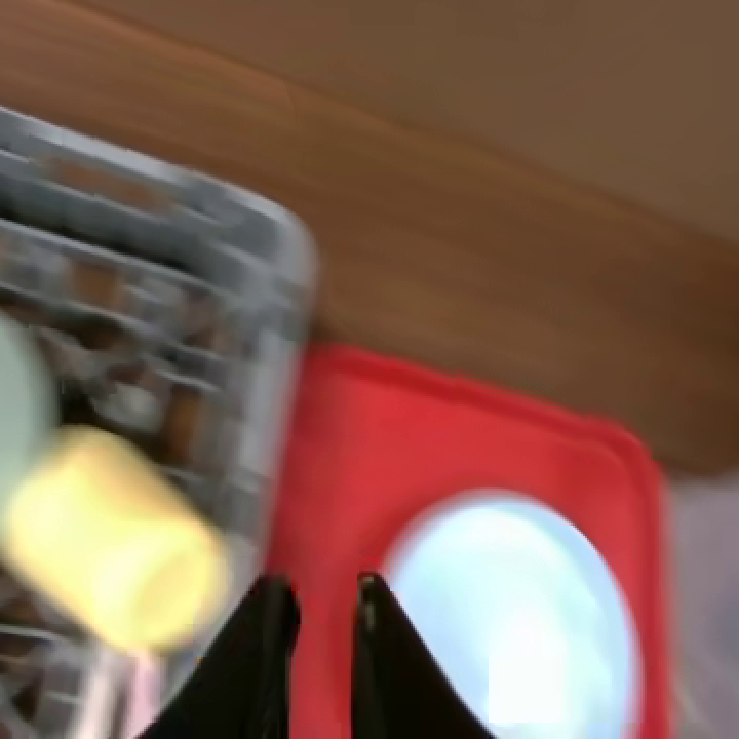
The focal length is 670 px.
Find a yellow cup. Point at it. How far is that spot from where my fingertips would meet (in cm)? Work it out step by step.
Where the fingertips would meet: at (319, 607), depth ≈ 9.5 cm
Yellow cup: at (103, 536), depth ≈ 25.0 cm
Forward = object depth − fingertip depth = 25.0 − 9.5 = 15.5 cm
Right of the fingertips ≈ -8.3 cm
Down from the fingertips ≈ 2.8 cm
Distance = √(forward² + right² + down²) = √(15.5² + (-8.3)² + 2.8²) = 17.8 cm
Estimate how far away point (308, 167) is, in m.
0.467
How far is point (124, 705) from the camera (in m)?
0.307
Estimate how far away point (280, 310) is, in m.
0.324
